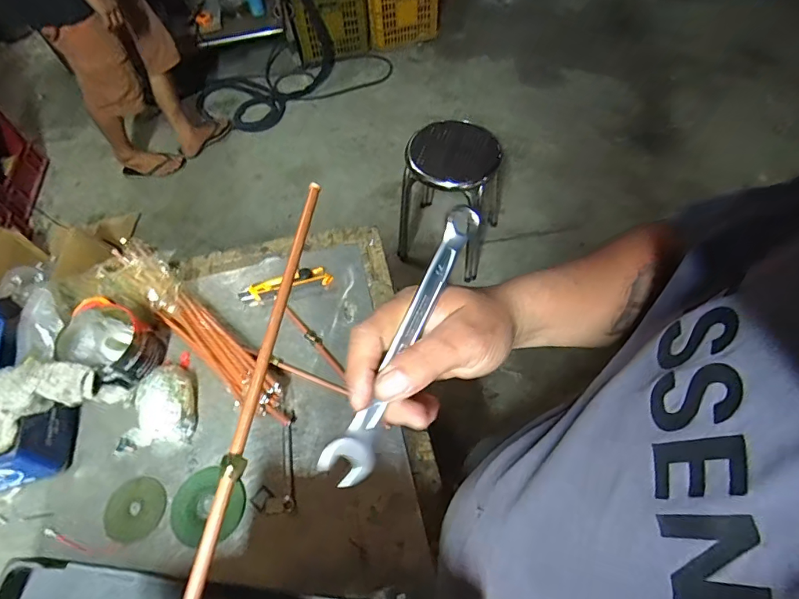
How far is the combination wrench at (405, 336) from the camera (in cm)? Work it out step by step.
Edges: (480, 216), (337, 486)
Physical span across the view ≈ 18.1 cm
Apparent span = √((480 − 337)² + (486 − 216)²) = 306 px
Focal length ≈ 450 px
Depth = focal length × physical span ÷ apparent span = 450 × 18.1 ÷ 306 = 26.6 cm
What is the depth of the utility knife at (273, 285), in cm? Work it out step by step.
Edges: (238, 298), (329, 273)
Physical span across the view ≈ 16.3 cm
Apparent span = √((329 − 238)² + (298 − 273)²) = 94 px
Depth = focal length × physical span ÷ apparent span = 450 × 16.3 ÷ 94 = 78.0 cm
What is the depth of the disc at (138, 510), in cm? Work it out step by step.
Edges: (134, 477), (134, 542)
Physical span across the view ≈ 8.8 cm
Apparent span = 542 − 477 = 65 px
Depth = focal length × physical span ÷ apparent span = 450 × 8.8 ÷ 65 = 60.9 cm
